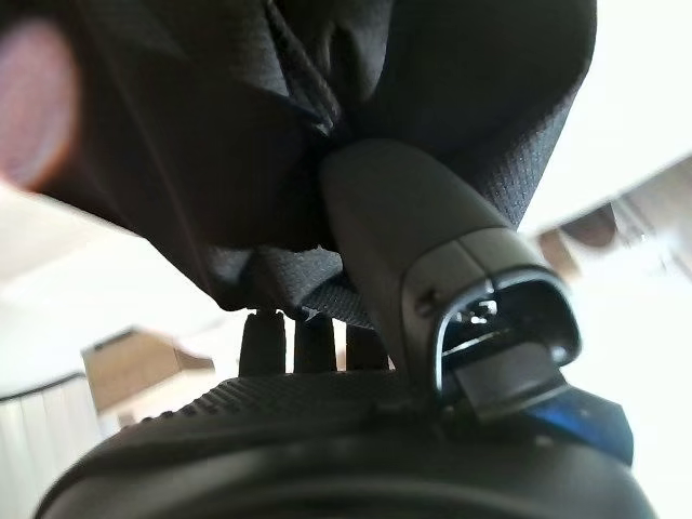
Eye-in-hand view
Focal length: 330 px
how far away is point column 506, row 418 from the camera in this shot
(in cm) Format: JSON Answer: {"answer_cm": 5}
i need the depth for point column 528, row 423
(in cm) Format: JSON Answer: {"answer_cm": 5}
